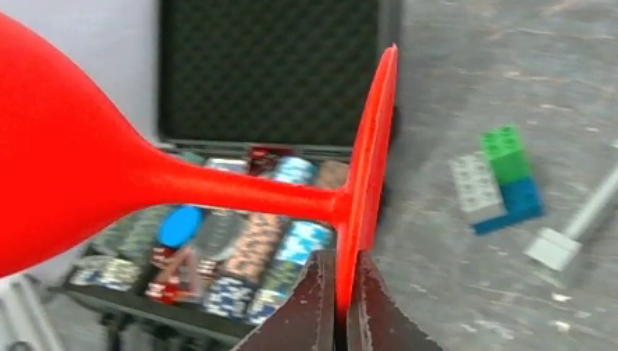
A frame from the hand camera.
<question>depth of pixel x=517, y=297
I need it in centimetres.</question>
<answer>48.0</answer>
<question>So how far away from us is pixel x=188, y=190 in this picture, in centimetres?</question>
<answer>14.4</answer>
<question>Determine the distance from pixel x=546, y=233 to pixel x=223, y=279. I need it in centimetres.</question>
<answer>28.5</answer>
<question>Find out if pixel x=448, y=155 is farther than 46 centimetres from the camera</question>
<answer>yes</answer>
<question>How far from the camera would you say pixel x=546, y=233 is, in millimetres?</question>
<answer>469</answer>
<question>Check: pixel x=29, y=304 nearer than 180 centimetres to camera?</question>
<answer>yes</answer>
